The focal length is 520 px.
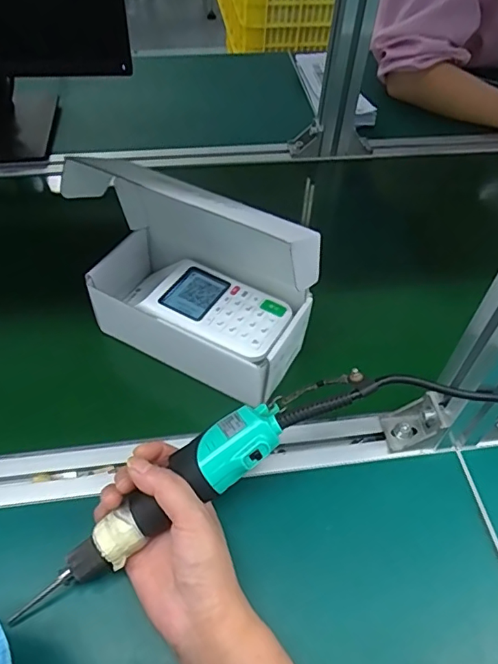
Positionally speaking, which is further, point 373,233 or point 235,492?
point 373,233

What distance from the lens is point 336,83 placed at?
0.630m

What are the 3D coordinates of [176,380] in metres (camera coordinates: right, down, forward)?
(-0.138, 0.091, 0.982)

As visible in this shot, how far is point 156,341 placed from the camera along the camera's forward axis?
0.474 metres

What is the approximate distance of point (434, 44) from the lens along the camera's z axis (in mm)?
705

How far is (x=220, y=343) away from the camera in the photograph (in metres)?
0.438

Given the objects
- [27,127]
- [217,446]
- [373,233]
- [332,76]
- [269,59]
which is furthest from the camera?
[373,233]

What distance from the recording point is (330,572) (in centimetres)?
39.2

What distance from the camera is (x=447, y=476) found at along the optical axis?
1.418 ft

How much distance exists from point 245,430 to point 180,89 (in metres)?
0.661

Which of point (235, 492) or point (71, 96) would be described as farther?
point (71, 96)

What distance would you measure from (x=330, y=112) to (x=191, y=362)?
39.3cm

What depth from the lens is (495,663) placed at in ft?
1.172

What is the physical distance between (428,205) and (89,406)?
78.5cm

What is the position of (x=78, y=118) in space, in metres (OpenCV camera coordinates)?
(-0.263, -0.329, 0.802)

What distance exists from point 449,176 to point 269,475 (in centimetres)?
80.6

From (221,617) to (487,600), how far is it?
204 mm

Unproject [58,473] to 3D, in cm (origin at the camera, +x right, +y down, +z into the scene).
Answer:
(-15.9, 11.8, 43.4)

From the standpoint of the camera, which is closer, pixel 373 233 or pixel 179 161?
pixel 179 161

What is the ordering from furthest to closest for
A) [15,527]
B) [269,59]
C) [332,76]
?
[269,59] > [332,76] > [15,527]

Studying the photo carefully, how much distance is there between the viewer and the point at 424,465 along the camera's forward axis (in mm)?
437

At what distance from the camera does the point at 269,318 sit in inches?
17.84

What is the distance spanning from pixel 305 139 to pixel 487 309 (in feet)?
1.431
